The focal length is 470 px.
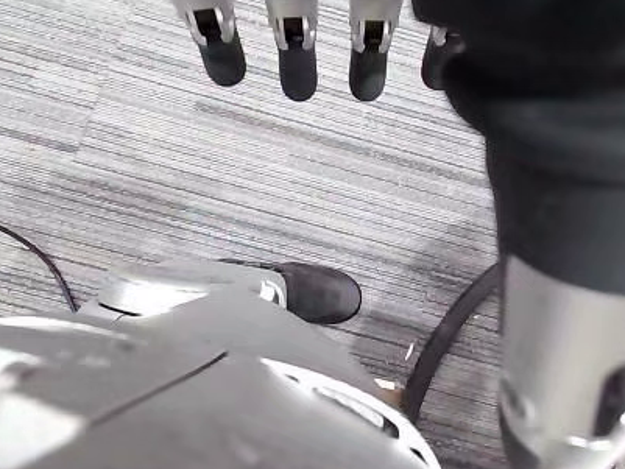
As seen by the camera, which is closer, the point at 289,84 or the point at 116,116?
the point at 289,84

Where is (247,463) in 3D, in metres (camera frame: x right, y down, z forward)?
(-0.013, 0.047, 0.102)

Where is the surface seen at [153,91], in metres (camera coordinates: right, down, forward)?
(-0.194, -0.177, 0.586)

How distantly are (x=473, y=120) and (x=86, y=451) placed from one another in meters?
0.086

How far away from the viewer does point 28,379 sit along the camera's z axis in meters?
0.104

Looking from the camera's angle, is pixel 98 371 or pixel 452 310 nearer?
pixel 98 371

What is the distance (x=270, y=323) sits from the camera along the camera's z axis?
25.2cm

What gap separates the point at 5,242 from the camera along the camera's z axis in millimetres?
566

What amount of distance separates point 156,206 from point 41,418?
49.5 centimetres

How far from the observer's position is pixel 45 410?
0.313 ft

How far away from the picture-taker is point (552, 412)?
0.080m

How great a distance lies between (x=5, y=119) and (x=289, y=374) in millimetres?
581

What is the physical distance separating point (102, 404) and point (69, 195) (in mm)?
529

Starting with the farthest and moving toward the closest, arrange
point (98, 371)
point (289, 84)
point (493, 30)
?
point (289, 84) → point (98, 371) → point (493, 30)

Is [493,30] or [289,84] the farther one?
[289,84]

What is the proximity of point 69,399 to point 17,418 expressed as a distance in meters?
0.010

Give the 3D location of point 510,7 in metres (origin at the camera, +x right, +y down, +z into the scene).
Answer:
(0.022, -0.026, 0.050)

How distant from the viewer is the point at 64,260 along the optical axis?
56.1 cm

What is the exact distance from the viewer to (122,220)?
1.854 ft

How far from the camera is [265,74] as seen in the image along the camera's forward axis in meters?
0.589

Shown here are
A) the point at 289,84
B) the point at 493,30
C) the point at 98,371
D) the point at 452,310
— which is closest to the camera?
the point at 493,30

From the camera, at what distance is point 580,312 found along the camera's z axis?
67mm

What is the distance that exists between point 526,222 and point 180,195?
0.538 meters
